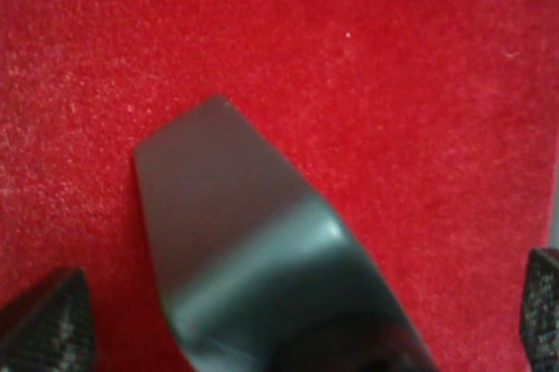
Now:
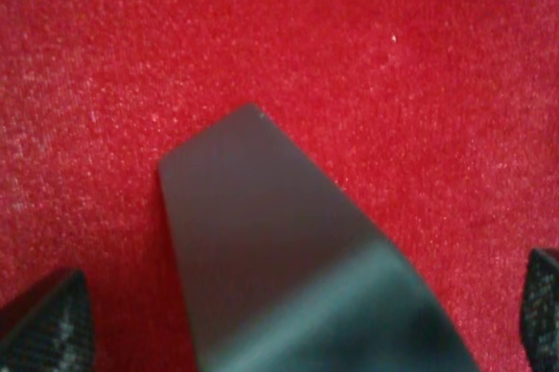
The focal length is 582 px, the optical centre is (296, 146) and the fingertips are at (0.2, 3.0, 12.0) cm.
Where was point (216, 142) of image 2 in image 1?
[186, 129]
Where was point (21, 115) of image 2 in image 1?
[7, 107]
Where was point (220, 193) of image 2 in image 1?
[189, 169]
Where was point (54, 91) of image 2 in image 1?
[36, 85]
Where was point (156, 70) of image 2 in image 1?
[131, 65]
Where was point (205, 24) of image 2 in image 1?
[175, 23]
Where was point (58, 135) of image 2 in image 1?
[41, 125]
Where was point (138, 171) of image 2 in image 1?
[116, 158]
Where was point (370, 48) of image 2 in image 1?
[327, 44]
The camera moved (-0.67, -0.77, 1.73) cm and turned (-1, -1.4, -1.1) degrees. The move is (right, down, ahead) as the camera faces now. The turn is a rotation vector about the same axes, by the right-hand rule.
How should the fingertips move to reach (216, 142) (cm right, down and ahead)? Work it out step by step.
Match in image 1: (186, 129)
Lens distortion: small
Corrected for the turn = (186, 129) rotated by (1, 1.4, 1.1) degrees = (201, 117)
Parallax in y = 117 - 142 = -25 px
Pixels from centre = 117 - 146 = -29 px
Depth = (focal length × move down - pixels from centre × move ahead) / parallax = (582 × (-0.77) - (-29) × 1.73) / (-25) = (-448.14 - (-50.17)) / (-25) = -397.97 / (-25) = 15.9 cm
Right of the camera = (x - centre x) × depth / focal length = (216 - 296) × 15.9 / 582 = -2.2 cm
Down from the camera = (y - centre y) × depth / focal length = (142 - 146) × 15.9 / 582 = -0.1 cm
Offset = (right, down, depth) - fingertips = (-2.2, -0.1, 15.9) - (0.2, 3.0, 12.0) = (-2.4, -3.1, 3.9) cm
Would closing now pinch that exact spot? no
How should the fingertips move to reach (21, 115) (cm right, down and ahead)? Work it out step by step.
Match in image 1: (7, 107)
Lens distortion: small
Corrected for the turn = (7, 107) rotated by (1, 1.4, 1.1) degrees = (25, 92)
Parallax in y = 92 - 115 = -23 px
Pixels from centre = 92 - 146 = -54 px
Depth = (focal length × move down - pixels from centre × move ahead) / parallax = (582 × (-0.77) - (-54) × 1.73) / (-23) = (-448.14 - (-93.42)) / (-23) = -354.72 / (-23) = 15.4 cm
Right of the camera = (x - centre x) × depth / focal length = (21 - 296) × 15.4 / 582 = -7.3 cm
Down from the camera = (y - centre y) × depth / focal length = (115 - 146) × 15.4 / 582 = -0.8 cm
Offset = (right, down, depth) - fingertips = (-7.3, -0.8, 15.4) - (0.2, 3.0, 12.0) = (-7.5, -3.8, 3.4) cm
Would closing now pinch that exact spot? no
